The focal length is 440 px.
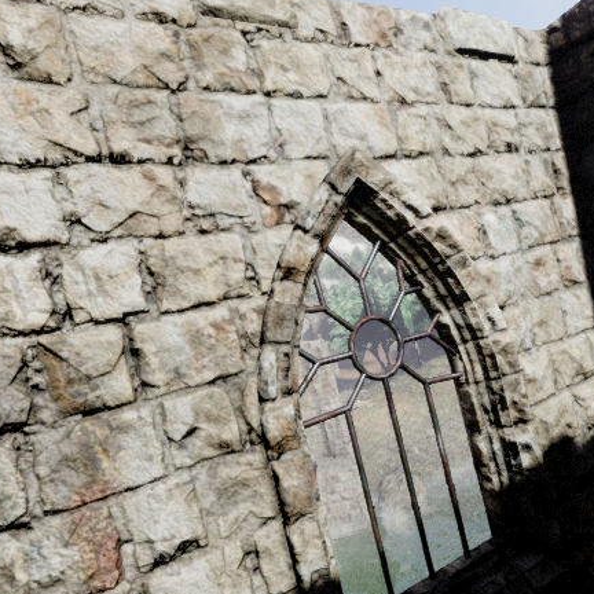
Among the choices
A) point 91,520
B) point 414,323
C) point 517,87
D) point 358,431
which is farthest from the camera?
point 414,323

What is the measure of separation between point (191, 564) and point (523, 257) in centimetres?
334

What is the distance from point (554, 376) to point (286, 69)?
314 centimetres

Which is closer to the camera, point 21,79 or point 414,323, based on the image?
point 21,79

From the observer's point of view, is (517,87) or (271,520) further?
(517,87)

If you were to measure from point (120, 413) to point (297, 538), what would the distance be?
1.17m

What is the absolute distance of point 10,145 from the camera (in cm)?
225

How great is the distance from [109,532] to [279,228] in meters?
1.87

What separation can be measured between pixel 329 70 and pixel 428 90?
0.89 m

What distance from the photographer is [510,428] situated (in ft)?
10.6

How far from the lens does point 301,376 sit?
26.7 meters

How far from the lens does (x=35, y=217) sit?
2.22 meters

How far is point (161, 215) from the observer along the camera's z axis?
97.5 inches

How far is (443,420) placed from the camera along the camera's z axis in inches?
1162

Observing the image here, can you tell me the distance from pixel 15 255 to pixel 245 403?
1323 millimetres

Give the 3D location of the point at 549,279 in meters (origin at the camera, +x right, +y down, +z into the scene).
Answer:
(2.21, -0.14, 3.77)

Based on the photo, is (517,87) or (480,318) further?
(517,87)

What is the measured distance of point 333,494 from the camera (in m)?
22.3

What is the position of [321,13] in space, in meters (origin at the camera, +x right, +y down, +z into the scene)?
(0.18, -1.94, 3.25)

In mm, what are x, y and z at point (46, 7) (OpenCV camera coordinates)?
(-1266, -1456, 2466)

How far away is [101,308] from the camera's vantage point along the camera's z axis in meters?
2.25

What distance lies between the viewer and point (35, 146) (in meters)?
2.29

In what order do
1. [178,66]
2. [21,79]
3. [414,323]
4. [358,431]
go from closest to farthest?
[21,79] < [178,66] < [358,431] < [414,323]
